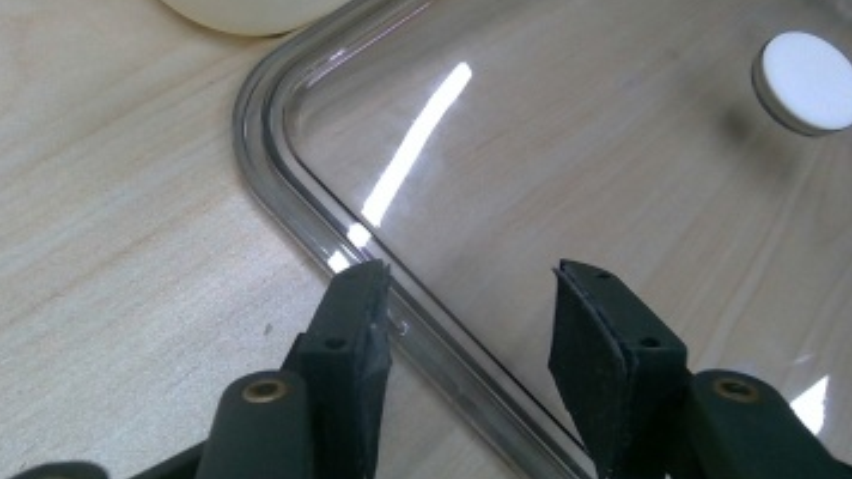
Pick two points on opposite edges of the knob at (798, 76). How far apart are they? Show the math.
Physical size ~ 3.8 cm
Edges: (765, 43), (848, 126)
Size in the image = sqrt((848 - 765)**2 + (126 - 43)**2) = 117 px
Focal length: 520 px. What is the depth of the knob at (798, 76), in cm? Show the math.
Distance from the camera = focal length * physical size / size in the image = 520 * 3.8 / 117 = 16.9 cm
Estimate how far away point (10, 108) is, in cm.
10.9
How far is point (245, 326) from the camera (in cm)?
10.5
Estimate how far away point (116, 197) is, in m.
0.108
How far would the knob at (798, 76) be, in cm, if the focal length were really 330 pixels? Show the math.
Distance from the camera = focal length * physical size / size in the image = 330 * 3.8 / 117 = 10.7 cm
